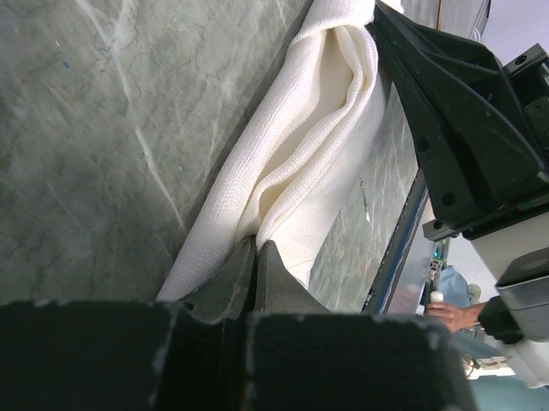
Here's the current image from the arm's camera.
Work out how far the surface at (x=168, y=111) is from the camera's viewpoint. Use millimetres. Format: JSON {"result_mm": 106}
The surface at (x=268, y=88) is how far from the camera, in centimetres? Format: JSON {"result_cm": 14.6}
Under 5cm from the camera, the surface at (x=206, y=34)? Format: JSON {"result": false}
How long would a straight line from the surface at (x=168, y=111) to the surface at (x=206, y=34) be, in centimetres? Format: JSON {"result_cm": 3.0}
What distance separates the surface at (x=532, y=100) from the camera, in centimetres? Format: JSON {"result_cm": 18.4}
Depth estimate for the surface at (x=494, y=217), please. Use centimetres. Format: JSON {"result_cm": 15.9}
